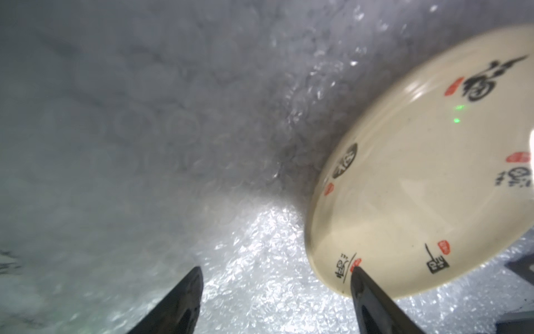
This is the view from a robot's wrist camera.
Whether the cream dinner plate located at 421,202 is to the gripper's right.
Yes.

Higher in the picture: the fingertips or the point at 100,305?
The fingertips.

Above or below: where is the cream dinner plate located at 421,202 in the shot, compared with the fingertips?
Above.

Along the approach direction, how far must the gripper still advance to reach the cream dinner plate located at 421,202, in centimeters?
3.1

